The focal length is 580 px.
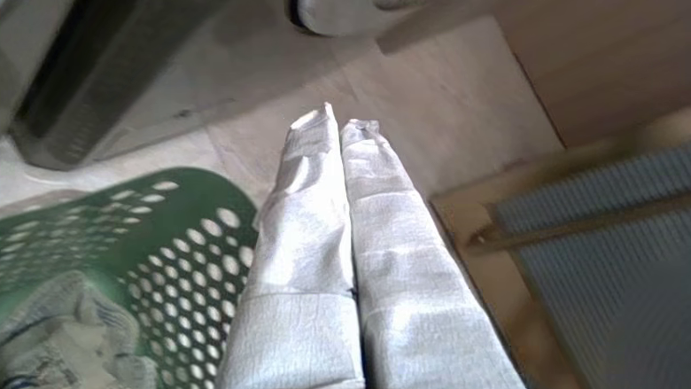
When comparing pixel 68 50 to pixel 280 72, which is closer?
pixel 68 50

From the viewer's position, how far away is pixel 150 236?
0.577 m

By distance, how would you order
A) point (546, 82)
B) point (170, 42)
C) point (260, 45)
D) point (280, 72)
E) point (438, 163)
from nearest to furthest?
point (170, 42), point (260, 45), point (280, 72), point (438, 163), point (546, 82)

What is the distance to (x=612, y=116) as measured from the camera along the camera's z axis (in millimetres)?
1379

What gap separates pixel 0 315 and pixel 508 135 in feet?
3.596

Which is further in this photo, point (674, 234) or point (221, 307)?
point (674, 234)

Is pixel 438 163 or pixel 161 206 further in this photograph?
pixel 438 163

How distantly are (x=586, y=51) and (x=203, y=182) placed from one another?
1.142 m

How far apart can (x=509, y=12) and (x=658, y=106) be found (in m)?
0.398

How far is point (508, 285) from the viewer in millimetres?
1085

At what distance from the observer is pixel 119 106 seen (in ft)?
1.765

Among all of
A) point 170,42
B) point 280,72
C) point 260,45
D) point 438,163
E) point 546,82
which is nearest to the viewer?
point 170,42

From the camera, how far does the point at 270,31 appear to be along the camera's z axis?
52.1cm

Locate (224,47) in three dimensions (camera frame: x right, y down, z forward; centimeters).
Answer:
(-11.0, -13.2, 50.6)

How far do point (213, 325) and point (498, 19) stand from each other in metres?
1.171

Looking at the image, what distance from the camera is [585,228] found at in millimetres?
869

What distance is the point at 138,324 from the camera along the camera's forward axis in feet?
2.192

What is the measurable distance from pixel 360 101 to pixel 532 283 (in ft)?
1.460

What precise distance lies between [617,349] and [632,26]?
0.685 metres

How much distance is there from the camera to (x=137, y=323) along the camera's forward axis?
26.30 inches

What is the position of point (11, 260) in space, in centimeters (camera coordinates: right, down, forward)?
(-28.8, 5.7, 47.4)

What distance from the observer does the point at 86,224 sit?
19.15 inches

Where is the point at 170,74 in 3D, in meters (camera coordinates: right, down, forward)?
(-0.158, -0.107, 0.502)
